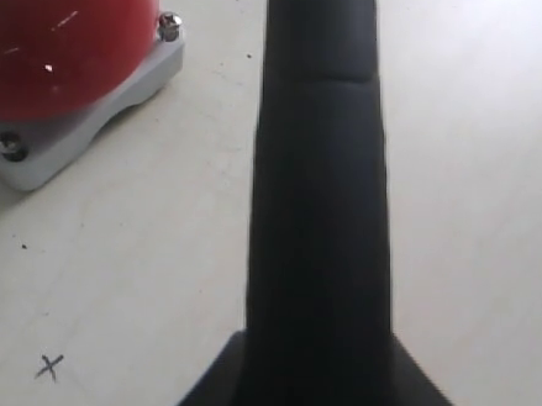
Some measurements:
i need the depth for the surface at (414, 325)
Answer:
The depth is 24.8 centimeters.
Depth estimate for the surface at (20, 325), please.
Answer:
Roughly 21.5 centimeters from the viewpoint.
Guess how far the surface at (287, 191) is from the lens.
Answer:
Depth: 7.7 centimeters.
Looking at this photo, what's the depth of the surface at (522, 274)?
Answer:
26.8 centimeters, roughly.
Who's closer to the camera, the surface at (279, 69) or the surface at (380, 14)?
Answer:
The surface at (279, 69) is closest.
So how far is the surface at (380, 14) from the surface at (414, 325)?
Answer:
Approximately 15.1 centimeters.
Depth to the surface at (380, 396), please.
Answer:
It's about 7.7 centimeters away.
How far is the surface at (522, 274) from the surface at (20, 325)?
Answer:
Around 20.6 centimeters, point to point.
